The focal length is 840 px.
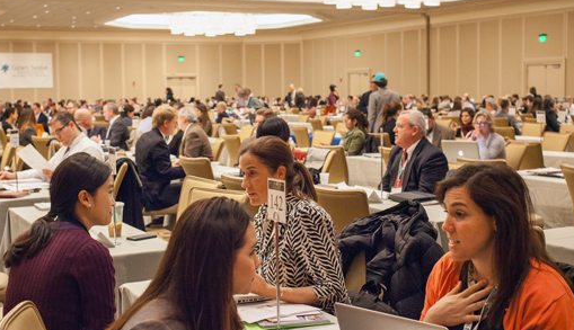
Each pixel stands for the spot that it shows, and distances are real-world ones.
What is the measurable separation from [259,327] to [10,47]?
98.6ft

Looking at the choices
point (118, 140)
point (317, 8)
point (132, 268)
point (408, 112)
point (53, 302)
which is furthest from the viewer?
point (317, 8)

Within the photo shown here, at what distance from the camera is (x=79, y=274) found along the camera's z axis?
2795 mm

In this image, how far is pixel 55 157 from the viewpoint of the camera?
25.2 feet

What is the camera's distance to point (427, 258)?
11.4 feet

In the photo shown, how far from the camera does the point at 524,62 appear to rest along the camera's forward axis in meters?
23.4

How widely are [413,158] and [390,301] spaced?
2.90 metres

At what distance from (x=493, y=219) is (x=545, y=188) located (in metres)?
5.39

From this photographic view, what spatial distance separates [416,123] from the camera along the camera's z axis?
6.17 m

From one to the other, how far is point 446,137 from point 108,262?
293 inches

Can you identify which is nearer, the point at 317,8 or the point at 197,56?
the point at 317,8

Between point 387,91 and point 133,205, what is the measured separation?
6.22 metres

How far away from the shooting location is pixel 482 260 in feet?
8.01

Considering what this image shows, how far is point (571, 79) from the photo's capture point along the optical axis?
22300 millimetres

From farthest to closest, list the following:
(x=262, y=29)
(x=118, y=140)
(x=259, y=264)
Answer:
(x=262, y=29) > (x=118, y=140) > (x=259, y=264)

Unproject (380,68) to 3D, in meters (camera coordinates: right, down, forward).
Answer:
(3.21, -3.33, 28.83)

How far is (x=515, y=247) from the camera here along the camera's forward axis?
7.74 feet

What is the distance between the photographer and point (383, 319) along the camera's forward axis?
6.61 feet

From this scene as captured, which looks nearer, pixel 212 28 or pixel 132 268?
pixel 132 268

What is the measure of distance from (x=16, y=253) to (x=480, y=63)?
23193 millimetres

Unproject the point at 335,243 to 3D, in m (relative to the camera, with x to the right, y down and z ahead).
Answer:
(0.20, 0.33, 3.46)

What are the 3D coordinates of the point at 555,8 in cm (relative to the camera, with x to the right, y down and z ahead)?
(705, -412, 2224)

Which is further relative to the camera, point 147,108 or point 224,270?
point 147,108
